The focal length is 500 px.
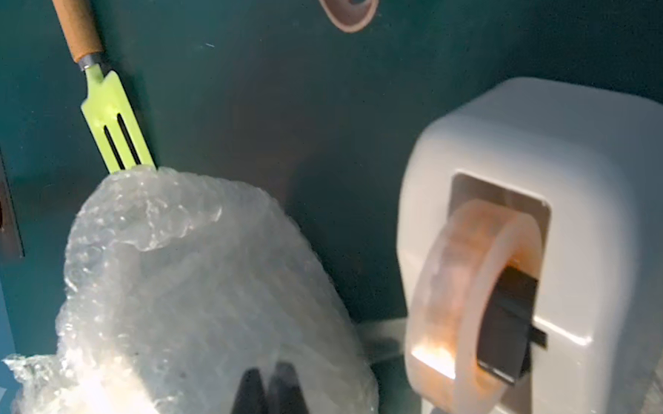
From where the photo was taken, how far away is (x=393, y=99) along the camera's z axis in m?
0.19

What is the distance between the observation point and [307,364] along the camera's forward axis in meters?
0.19

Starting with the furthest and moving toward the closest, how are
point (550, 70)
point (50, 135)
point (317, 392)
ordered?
point (50, 135) → point (317, 392) → point (550, 70)

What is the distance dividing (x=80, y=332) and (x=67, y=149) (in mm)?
303

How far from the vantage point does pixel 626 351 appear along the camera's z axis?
0.12 metres

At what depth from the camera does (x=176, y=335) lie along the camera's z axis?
174 mm

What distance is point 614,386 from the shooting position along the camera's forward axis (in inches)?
4.91

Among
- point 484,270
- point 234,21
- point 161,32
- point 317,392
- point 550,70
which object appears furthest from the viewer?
point 161,32

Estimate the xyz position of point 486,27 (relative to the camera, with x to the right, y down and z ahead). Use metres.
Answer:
(0.047, -0.053, 0.159)

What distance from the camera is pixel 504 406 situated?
0.14 metres

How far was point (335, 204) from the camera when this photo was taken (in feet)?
0.72

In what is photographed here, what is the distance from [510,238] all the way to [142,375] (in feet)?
0.39

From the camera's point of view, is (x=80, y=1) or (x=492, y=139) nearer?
(x=492, y=139)

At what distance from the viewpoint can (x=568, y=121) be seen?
0.385 ft

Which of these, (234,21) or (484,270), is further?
(234,21)

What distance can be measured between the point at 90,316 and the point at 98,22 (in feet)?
0.81

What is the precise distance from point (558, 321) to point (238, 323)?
0.11 meters

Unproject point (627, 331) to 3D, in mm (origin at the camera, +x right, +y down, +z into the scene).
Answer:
(59, 22, 118)

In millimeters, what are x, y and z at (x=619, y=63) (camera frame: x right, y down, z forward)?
(74, -36, 141)

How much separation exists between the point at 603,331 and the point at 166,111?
0.25 metres

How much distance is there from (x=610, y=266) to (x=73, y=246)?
14.6 cm

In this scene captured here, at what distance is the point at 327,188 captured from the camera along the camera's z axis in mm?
220

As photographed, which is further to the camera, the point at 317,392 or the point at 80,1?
the point at 80,1
